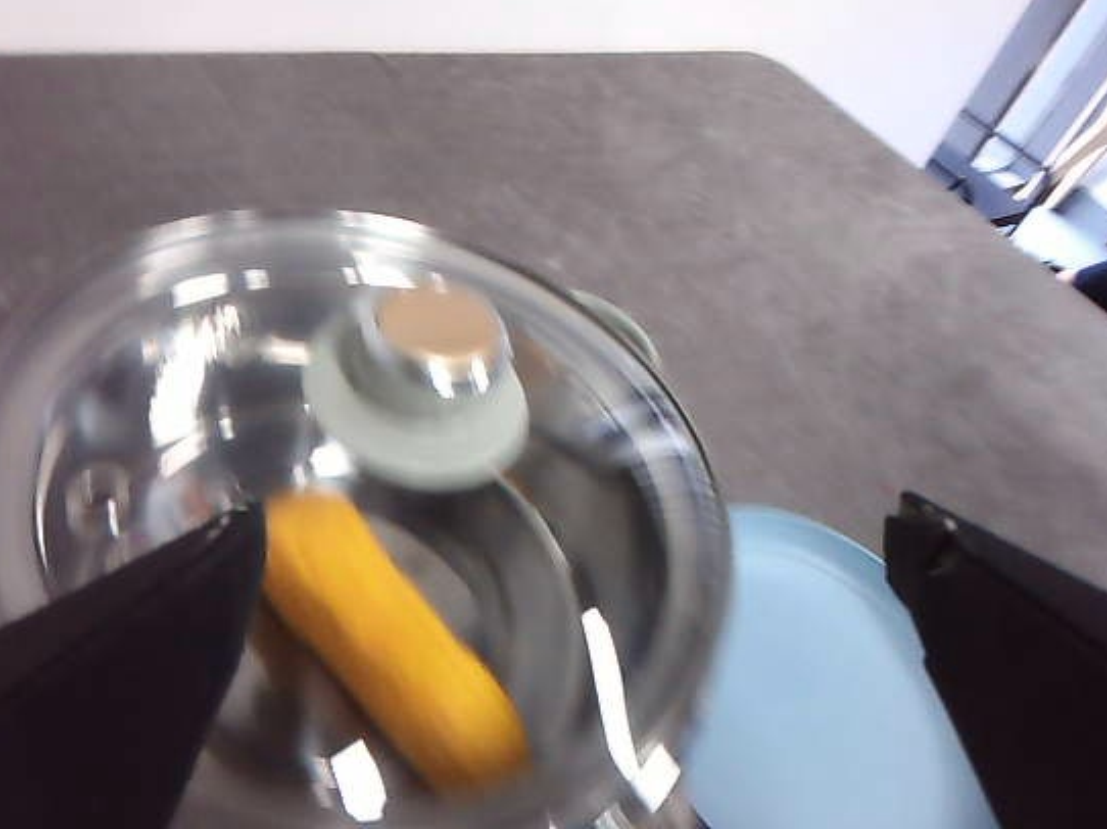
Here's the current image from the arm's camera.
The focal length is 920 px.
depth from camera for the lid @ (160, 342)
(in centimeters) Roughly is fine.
33 cm
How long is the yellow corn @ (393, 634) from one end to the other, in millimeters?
125 mm
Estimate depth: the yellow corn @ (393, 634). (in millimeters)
314 mm
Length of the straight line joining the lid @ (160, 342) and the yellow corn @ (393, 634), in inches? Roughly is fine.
5 in
